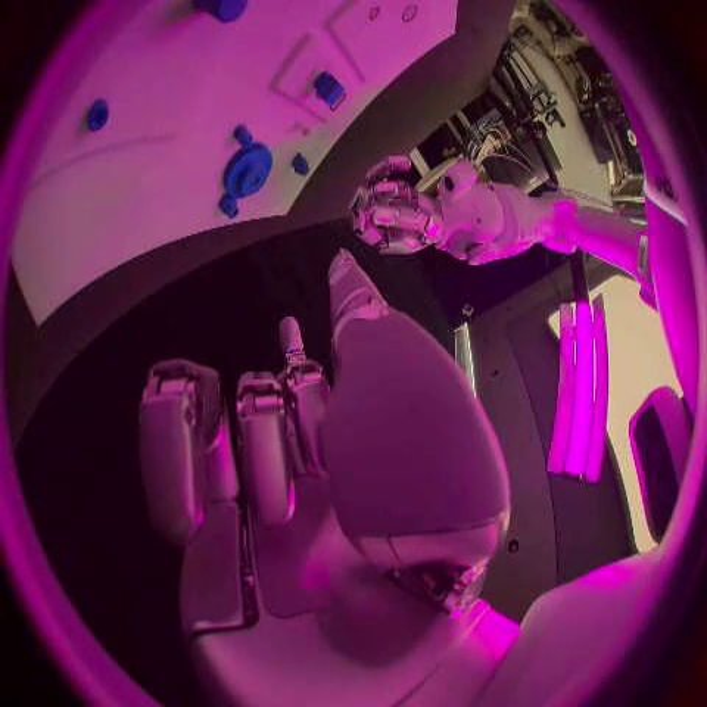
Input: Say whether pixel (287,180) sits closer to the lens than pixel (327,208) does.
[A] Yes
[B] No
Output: A
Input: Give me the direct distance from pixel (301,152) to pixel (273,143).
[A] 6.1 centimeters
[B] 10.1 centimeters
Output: A
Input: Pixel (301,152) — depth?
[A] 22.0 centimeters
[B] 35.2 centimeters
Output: A
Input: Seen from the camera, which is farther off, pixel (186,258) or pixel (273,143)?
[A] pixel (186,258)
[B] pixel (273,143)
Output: A
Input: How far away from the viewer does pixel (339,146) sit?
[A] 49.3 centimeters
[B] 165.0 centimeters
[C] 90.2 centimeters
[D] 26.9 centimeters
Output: D
